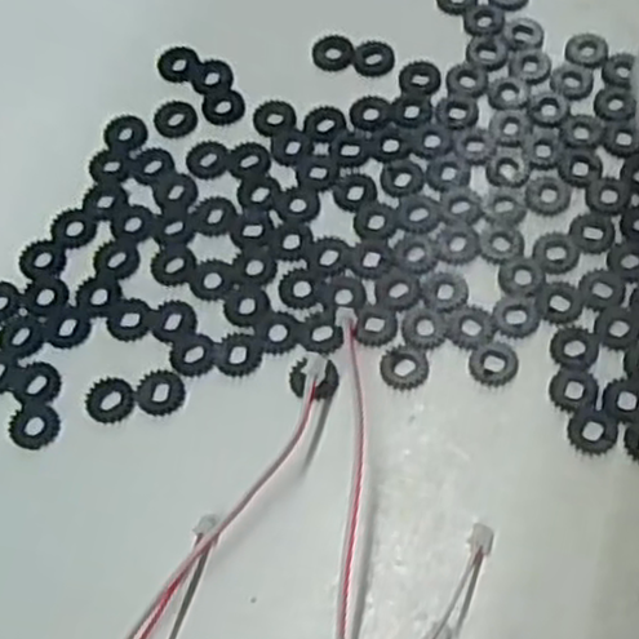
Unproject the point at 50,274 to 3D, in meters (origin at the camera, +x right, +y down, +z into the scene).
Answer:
(-0.063, -0.010, 0.234)

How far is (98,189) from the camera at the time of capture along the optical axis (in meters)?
0.244

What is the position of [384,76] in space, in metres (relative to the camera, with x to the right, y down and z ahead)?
(0.017, -0.061, 0.248)

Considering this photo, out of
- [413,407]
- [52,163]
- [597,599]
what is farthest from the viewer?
[52,163]

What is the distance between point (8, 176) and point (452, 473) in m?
0.136

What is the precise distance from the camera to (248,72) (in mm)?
254

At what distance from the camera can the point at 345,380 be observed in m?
0.209

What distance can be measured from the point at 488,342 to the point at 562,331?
1.7 cm

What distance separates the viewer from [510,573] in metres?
0.184

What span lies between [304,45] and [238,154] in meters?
0.036

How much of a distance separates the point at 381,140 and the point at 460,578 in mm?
111

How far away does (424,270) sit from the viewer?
0.219 m

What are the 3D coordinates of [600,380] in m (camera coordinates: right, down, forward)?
(0.062, 0.013, 0.200)

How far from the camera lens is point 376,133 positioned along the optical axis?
0.239 metres

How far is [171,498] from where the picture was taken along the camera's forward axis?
0.201 metres

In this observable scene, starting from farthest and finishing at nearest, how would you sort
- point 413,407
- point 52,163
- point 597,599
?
1. point 52,163
2. point 413,407
3. point 597,599

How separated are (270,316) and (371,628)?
0.246ft

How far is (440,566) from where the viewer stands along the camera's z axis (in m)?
0.187

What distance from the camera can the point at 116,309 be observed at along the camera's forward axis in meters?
0.227

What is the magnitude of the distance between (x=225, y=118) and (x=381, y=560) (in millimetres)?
122

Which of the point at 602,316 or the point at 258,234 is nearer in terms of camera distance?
the point at 602,316

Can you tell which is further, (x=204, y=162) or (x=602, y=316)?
(x=204, y=162)

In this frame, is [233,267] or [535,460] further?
[233,267]
